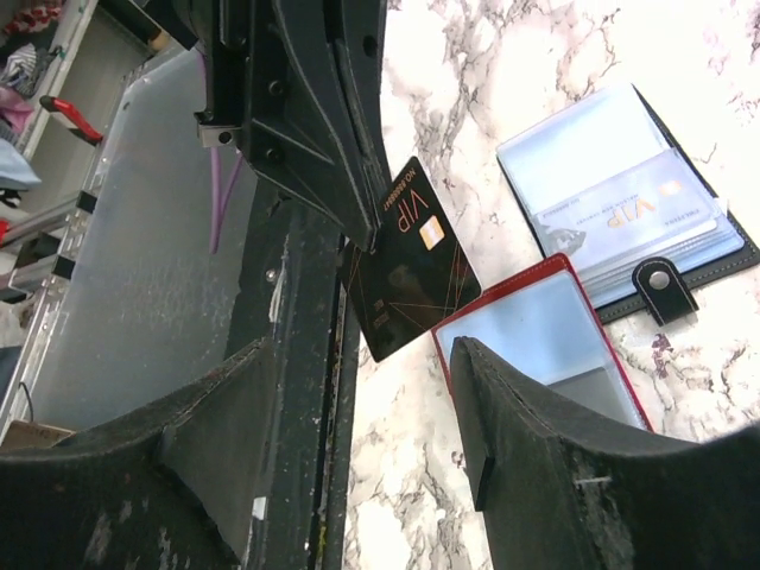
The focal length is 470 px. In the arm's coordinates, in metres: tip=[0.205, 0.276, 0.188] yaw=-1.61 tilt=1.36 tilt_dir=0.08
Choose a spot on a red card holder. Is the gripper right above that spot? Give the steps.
Red card holder: pixel (537, 320)
Where the gripper would land: (517, 428)
Gap right in the image ≈ 0.026 m
Gap up in the image ≈ 0.060 m
Image right, in the arm's axes = (cos(yaw), sin(yaw)) = (cos(-1.61), sin(-1.61)) = (-0.039, -0.999)
Image up, in the arm's axes = (-sin(yaw), cos(yaw)) = (0.999, -0.039)
Move = gap right · image right + gap up · image up = 0.026 · (-0.039, -0.999) + 0.060 · (0.999, -0.039) = (0.059, -0.028) m
New position = tip + move = (0.205, 0.276) + (0.059, -0.028) = (0.264, 0.248) m
Length of the move = √(0.059² + (-0.028)²) = 0.065 m
Lined up (within 0.02 m)? 0.065 ≥ 0.02, so no
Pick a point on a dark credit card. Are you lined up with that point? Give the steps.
Dark credit card: pixel (405, 285)
Where the gripper would land: (517, 428)
Gap right in the image ≈ 0.005 m, ignoring height (the point only appears left of the landing spot because of the viewpoint)
Gap up in the image ≈ 0.030 m
Image right, in the arm's axes = (cos(yaw), sin(yaw)) = (cos(-1.61), sin(-1.61)) = (-0.039, -0.999)
Image up, in the arm's axes = (-sin(yaw), cos(yaw)) = (0.999, -0.039)
Move = gap right · image right + gap up · image up = 0.005 · (-0.039, -0.999) + 0.030 · (0.999, -0.039) = (0.030, -0.006) m
New position = tip + move = (0.205, 0.276) + (0.030, -0.006) = (0.235, 0.270) m
Length of the move = √(0.030² + (-0.006)²) = 0.031 m
Lined up (within 0.02 m)? 0.031 ≥ 0.02, so no
